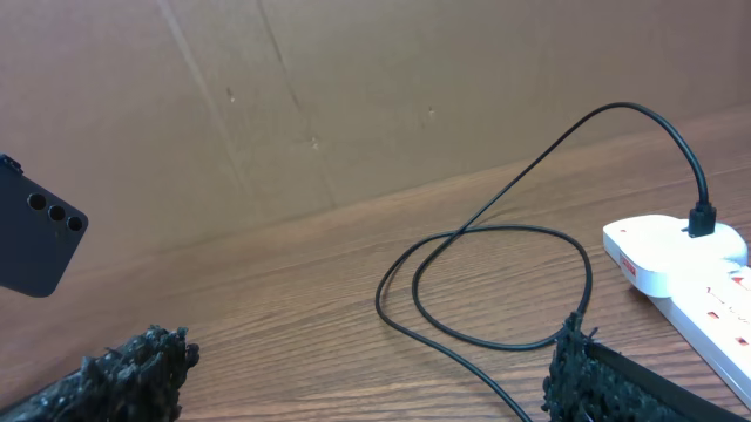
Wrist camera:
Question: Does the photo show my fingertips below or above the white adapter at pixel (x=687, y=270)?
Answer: below

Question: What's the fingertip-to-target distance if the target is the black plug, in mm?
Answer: 281 millimeters

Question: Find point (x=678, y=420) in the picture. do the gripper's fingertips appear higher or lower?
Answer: higher

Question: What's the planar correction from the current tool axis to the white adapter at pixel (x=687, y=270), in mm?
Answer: 216 millimeters to the right, 74 millimeters down

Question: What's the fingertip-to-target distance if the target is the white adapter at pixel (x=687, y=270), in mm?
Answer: 272 millimeters

